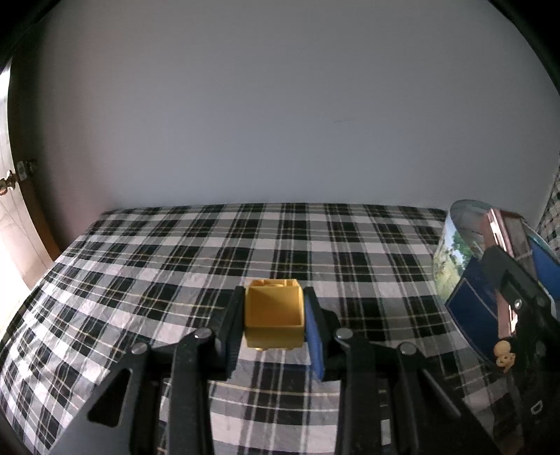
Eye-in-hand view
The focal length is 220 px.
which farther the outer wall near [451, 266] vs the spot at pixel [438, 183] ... spot at pixel [438, 183]
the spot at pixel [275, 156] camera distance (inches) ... 12.7
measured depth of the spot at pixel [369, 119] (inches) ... 10.5
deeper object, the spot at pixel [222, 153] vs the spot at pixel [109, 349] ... spot at pixel [222, 153]
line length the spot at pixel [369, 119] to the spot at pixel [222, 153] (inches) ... 9.5
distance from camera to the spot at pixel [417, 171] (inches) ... 11.9
